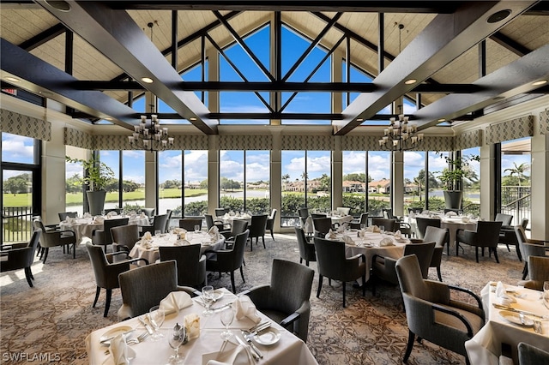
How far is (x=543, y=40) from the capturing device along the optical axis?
15.1ft

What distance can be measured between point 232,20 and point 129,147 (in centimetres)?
525

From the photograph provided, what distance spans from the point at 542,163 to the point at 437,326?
651 centimetres

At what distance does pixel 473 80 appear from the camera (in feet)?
20.5

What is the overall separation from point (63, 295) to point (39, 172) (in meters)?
4.71

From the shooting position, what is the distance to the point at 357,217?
886cm

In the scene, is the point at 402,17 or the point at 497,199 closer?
the point at 402,17

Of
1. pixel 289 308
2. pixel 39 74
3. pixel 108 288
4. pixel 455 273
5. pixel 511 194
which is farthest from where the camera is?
pixel 511 194

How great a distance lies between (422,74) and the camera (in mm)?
3480

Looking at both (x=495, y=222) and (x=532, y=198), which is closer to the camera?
(x=495, y=222)

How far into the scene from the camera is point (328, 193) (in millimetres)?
8820

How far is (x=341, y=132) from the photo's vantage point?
776 centimetres

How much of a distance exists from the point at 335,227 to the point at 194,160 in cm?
536

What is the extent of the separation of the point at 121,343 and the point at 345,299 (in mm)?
3010

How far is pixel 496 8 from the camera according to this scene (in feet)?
7.00

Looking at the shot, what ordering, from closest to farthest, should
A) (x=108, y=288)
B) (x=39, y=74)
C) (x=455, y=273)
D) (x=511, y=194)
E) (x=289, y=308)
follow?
(x=289, y=308) → (x=108, y=288) → (x=39, y=74) → (x=455, y=273) → (x=511, y=194)

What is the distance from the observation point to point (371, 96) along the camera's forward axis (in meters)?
4.64

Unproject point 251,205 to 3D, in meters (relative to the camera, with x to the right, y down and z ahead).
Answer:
(-0.83, 0.83, 8.79)

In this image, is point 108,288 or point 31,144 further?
point 31,144

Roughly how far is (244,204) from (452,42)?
284 inches

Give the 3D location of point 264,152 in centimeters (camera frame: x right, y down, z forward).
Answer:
(-35, -106, 870)

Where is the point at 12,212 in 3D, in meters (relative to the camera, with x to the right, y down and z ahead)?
(-6.43, 0.73, 5.94)

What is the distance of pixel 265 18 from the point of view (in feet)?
24.8
